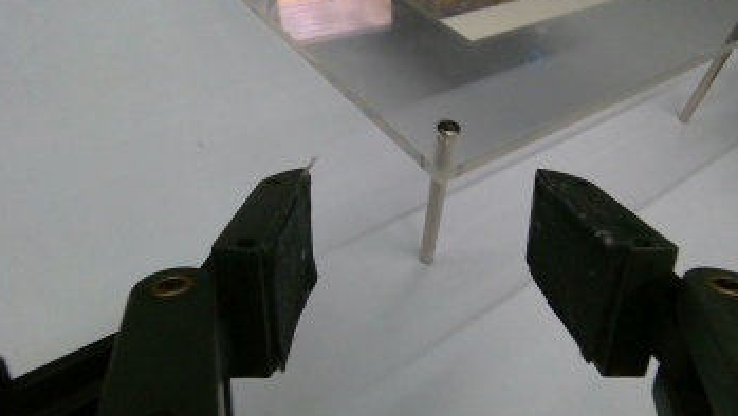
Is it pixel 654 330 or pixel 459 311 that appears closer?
pixel 654 330

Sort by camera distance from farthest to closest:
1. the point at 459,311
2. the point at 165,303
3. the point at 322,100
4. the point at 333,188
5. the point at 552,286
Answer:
the point at 322,100, the point at 333,188, the point at 459,311, the point at 552,286, the point at 165,303

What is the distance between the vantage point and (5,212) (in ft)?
0.605

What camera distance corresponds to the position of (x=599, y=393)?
0.177 meters

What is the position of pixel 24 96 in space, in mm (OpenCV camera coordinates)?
(-159, -52, 219)

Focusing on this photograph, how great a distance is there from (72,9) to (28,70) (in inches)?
2.07

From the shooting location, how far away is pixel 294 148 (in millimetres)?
225

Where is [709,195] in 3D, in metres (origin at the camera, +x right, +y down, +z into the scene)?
(0.196, -0.007, 0.253)

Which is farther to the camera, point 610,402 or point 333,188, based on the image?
point 333,188

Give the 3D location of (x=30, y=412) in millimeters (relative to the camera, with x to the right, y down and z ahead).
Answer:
(-44, 27, 63)

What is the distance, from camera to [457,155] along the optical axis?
15.2cm

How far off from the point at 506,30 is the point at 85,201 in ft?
0.653

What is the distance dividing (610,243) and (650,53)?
0.598 ft

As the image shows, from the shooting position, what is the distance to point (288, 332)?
8.2cm

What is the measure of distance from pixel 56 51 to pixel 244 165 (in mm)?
120

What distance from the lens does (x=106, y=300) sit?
0.170 m

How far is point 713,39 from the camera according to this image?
0.224 m

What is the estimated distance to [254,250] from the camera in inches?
2.78

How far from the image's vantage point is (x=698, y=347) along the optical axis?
62mm

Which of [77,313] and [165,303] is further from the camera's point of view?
[77,313]

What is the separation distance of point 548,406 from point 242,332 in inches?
5.63

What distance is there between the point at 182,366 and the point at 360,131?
7.58 inches

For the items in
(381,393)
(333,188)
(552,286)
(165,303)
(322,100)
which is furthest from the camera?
(322,100)
